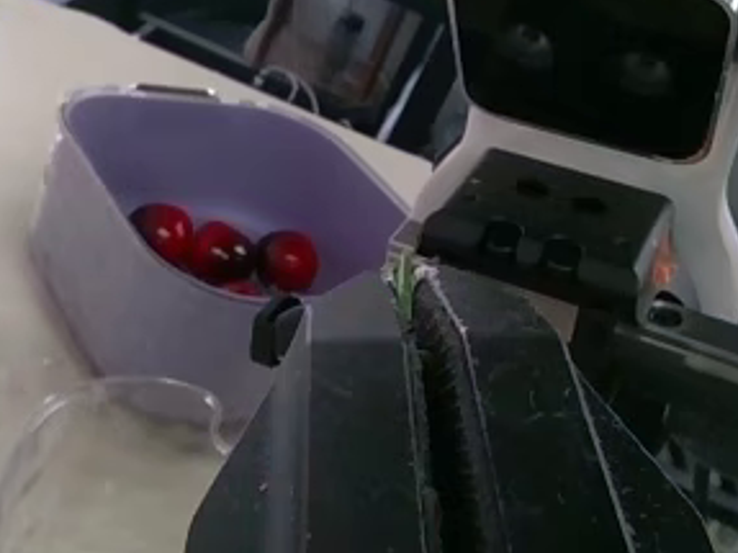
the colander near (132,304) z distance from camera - 36.0 cm
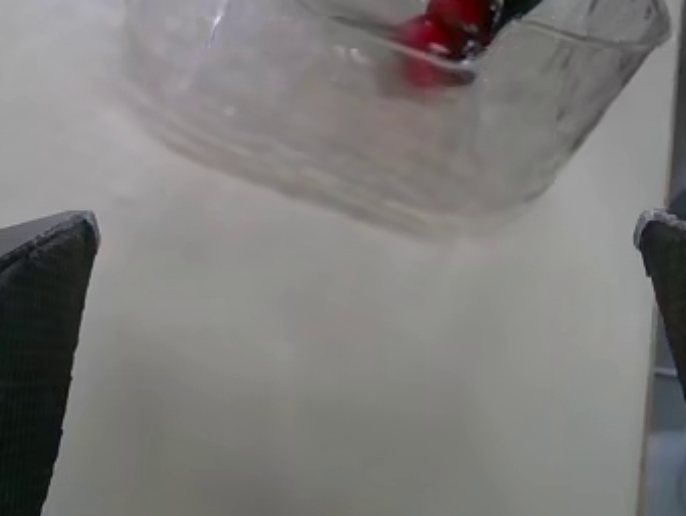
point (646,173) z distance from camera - 31.5 cm
